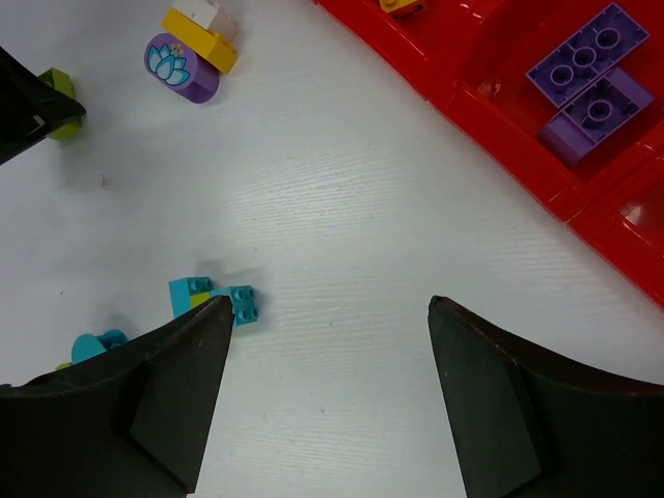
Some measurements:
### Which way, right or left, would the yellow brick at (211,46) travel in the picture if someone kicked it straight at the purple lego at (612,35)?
Right.

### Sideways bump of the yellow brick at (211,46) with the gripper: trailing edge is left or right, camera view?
Right.

